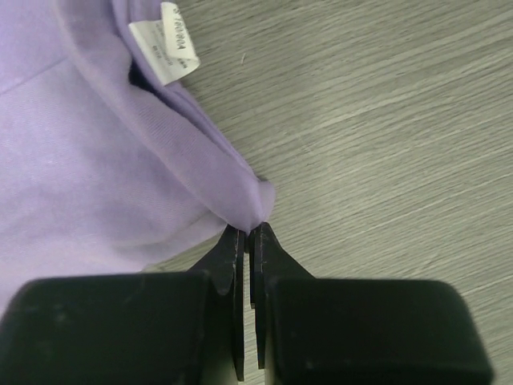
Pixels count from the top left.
1. If the image were rotated by four quarter turns, would the lavender cloth located at column 120, row 176 sit on the right or left?
left
2. If you guide a person facing the camera toward the lavender cloth located at column 120, row 176 by clock directions, with 12 straight ahead, is it closer to 9 o'clock or 3 o'clock?
3 o'clock
